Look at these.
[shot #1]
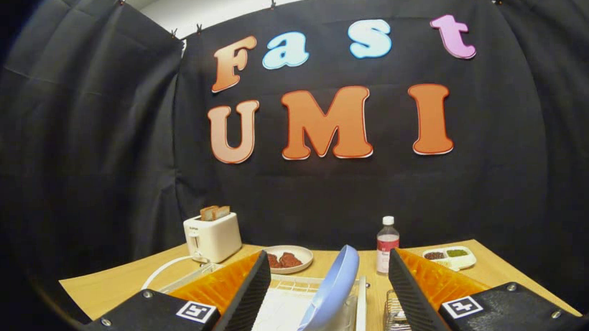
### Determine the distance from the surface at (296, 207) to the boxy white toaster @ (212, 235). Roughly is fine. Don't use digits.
Thirty-five centimetres

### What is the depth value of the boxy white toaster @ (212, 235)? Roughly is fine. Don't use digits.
Sixty-three centimetres

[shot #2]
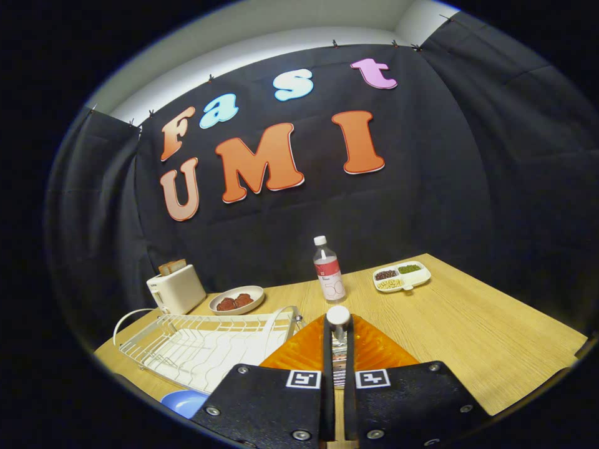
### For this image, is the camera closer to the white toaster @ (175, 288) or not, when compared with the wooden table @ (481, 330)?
No

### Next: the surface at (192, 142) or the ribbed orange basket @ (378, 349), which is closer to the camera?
The ribbed orange basket @ (378, 349)

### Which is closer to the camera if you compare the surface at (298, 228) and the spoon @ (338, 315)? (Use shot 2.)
The spoon @ (338, 315)

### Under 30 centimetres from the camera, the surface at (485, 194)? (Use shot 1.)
No

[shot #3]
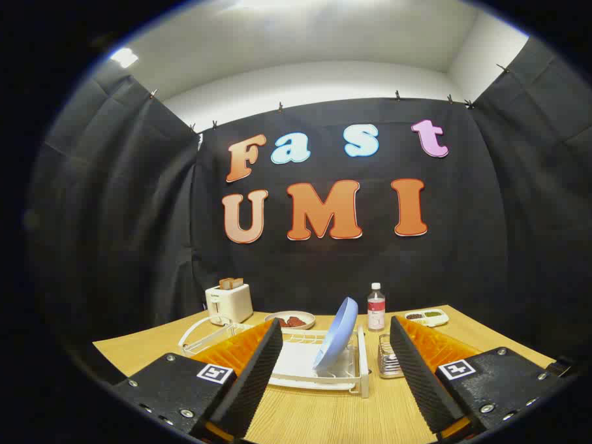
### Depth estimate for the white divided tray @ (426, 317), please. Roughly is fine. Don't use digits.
Fifty-four centimetres

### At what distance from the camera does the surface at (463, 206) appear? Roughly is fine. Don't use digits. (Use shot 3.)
Seventy-six centimetres

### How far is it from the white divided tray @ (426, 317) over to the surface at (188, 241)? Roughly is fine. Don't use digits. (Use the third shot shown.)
One hundred twenty-three centimetres

